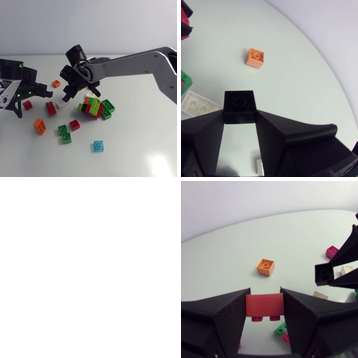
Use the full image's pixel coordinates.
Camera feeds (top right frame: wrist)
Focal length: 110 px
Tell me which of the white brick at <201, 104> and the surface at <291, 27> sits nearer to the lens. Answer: white brick at <201, 104>
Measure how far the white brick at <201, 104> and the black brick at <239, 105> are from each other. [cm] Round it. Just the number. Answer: 6
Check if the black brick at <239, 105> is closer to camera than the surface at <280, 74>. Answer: Yes.
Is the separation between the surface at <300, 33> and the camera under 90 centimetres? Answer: Yes.
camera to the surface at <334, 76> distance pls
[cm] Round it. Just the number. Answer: 42
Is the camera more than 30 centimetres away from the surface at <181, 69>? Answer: No.
